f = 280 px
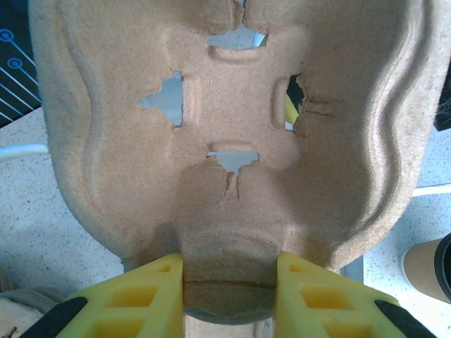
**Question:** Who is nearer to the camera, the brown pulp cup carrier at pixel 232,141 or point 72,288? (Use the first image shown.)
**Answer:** brown pulp cup carrier at pixel 232,141

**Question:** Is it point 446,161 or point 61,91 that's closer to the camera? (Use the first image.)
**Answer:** point 61,91

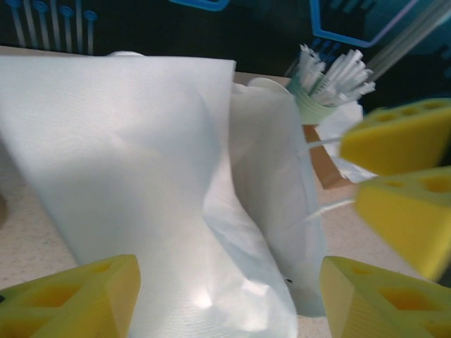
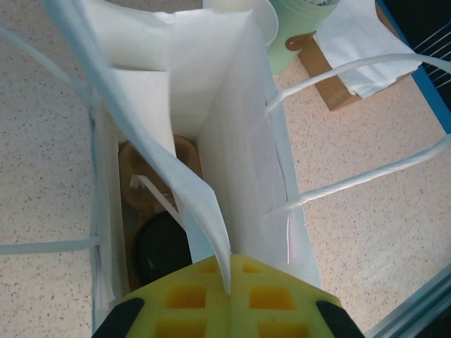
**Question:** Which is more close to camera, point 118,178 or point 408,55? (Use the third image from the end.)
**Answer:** point 408,55

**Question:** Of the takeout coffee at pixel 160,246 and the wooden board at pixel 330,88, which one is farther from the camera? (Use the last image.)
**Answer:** wooden board

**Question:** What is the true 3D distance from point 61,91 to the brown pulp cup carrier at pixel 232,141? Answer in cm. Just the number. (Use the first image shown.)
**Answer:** 6.6

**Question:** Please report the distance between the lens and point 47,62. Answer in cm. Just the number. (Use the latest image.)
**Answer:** 40.2

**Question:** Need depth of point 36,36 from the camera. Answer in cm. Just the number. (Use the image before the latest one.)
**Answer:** 48.5

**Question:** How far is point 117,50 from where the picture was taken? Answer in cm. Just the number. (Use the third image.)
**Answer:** 18.7

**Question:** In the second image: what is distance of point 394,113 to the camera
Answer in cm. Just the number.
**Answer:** 15.7

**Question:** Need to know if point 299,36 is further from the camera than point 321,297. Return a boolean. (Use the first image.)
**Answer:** True

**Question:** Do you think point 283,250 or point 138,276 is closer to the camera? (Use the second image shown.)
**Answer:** point 138,276

